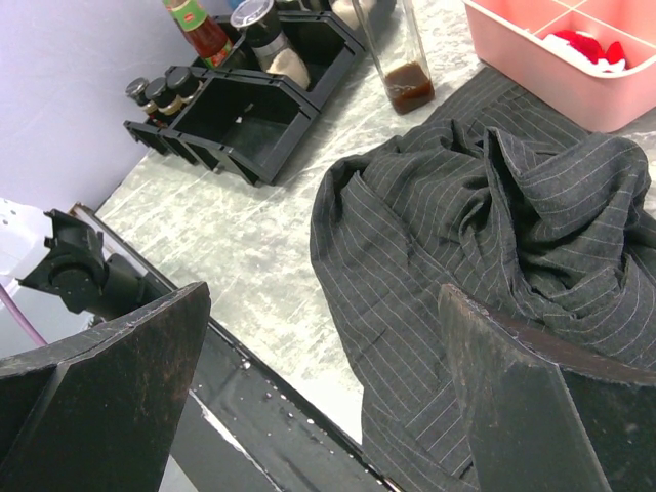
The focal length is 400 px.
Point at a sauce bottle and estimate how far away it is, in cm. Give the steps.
Position in the image: (397, 51)
Opposite edges: (373, 59), (420, 41)
Apparent size = √((420 − 373)² + (59 − 41)²) = 50 px
Physical size ≈ 5.5 cm
Distance = focal length × physical size / apparent size = 400 × 5.5 / 50 = 44.0 cm
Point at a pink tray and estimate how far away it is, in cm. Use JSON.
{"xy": [508, 28], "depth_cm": 40.1}
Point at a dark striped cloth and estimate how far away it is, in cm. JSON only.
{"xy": [506, 204], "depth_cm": 28.7}
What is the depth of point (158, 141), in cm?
63.0
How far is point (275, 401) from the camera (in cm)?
39.4
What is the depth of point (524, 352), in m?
0.083
